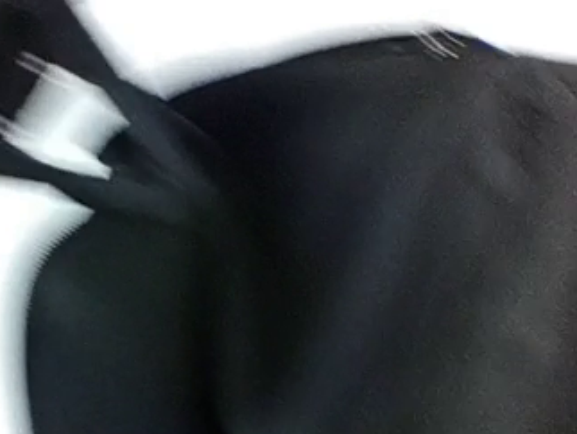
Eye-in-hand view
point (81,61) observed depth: 18.3cm
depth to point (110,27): 51.8cm
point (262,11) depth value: 47.7cm
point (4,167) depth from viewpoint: 17.3cm
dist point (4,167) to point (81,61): 4.1cm
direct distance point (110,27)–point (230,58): 13.7cm
